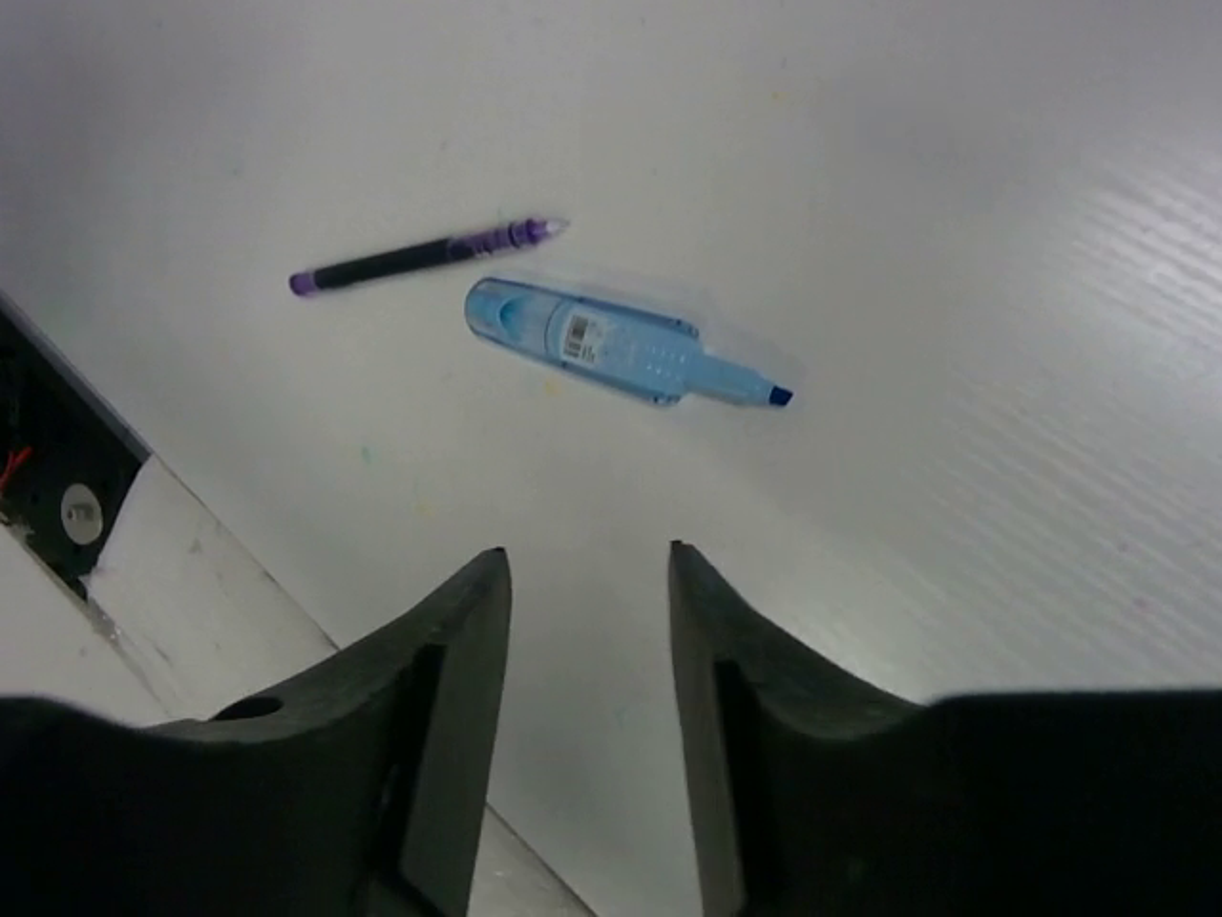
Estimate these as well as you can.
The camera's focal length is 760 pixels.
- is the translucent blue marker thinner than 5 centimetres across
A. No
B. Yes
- B
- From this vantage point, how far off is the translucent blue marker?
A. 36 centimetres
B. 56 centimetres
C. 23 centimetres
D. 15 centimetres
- C
